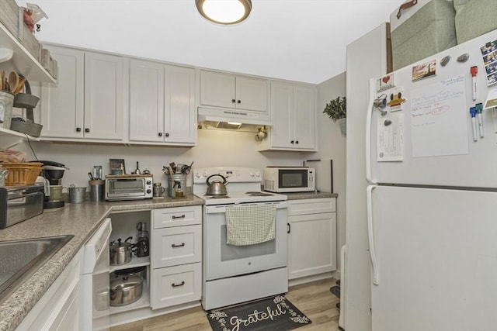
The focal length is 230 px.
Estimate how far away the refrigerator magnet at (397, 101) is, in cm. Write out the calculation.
Opposite edges: (395, 87), (395, 111)
Actual size ~ 13.1 cm
Size in the image = 111 - 87 = 24 px
Depth = focal length * actual size / size in the image = 230 * 13.1 / 24 = 125.5 cm
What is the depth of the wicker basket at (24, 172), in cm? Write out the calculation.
Opposite edges: (2, 167), (42, 165)
Actual size ~ 23.3 cm
Size in the image = sqrt((42 - 2)**2 + (167 - 165)**2) = 40 px
Depth = focal length * actual size / size in the image = 230 * 23.3 / 40 = 134.0 cm
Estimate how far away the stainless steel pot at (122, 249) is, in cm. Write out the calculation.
Opposite edges: (119, 238), (119, 265)
Actual size ~ 24.3 cm
Size in the image = 265 - 238 = 27 px
Depth = focal length * actual size / size in the image = 230 * 24.3 / 27 = 207.0 cm
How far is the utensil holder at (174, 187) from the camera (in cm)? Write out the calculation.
Opposite edges: (174, 173), (174, 197)
Actual size ~ 24.9 cm
Size in the image = 197 - 173 = 24 px
Depth = focal length * actual size / size in the image = 230 * 24.9 / 24 = 238.6 cm
